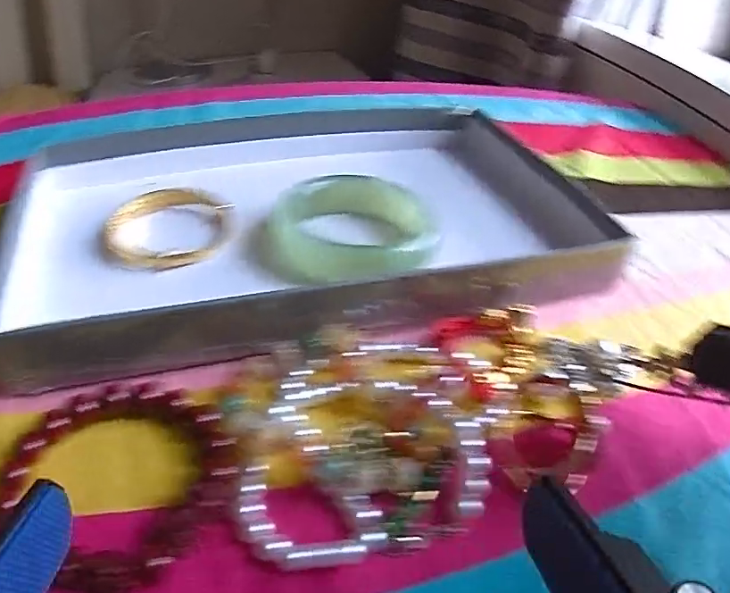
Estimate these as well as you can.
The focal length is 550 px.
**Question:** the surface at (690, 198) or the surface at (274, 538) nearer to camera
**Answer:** the surface at (274, 538)

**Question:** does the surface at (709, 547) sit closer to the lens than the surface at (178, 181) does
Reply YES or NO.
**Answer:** YES

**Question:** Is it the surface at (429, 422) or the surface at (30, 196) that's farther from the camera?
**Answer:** the surface at (30, 196)

